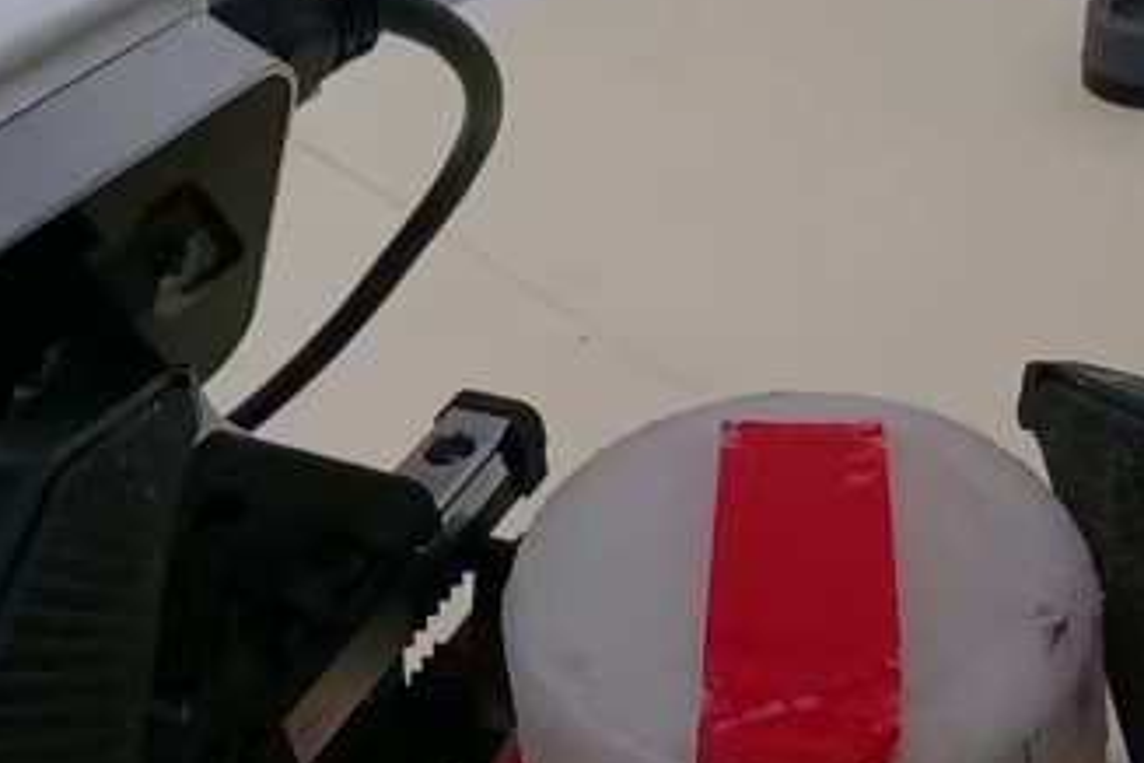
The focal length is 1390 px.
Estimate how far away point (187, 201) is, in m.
0.12
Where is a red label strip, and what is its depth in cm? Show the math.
Position in the image: (806, 614)
Edges: (703, 678), (902, 685)
Apparent size = sqrt((902 - 703)^2 + (685 - 678)^2) = 199 px
Real size: about 1.1 cm
Distance = focal length * real size / apparent size = 1390 * 1.1 / 199 = 7.7 cm
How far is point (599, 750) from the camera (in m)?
0.08
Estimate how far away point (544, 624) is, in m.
0.08
